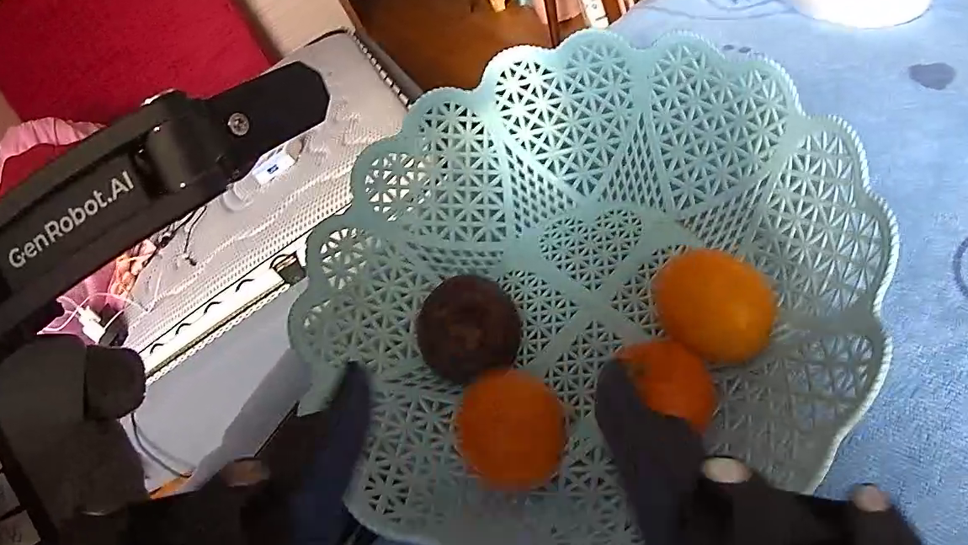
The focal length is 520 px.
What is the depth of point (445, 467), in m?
0.162
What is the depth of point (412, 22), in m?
3.341
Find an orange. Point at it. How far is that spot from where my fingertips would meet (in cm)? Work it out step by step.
Where the fingertips would meet: at (491, 379), depth ≈ 12.9 cm
Orange: at (511, 418), depth ≈ 15.2 cm
Forward = object depth - fingertip depth = 15.2 - 12.9 = 2.3 cm
Right of the fingertips ≈ 0.6 cm
Down from the fingertips ≈ 1.9 cm
Distance = √(forward² + right² + down²) = √(2.3² + 0.6² + 1.9²) = 3.0 cm
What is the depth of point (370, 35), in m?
3.550
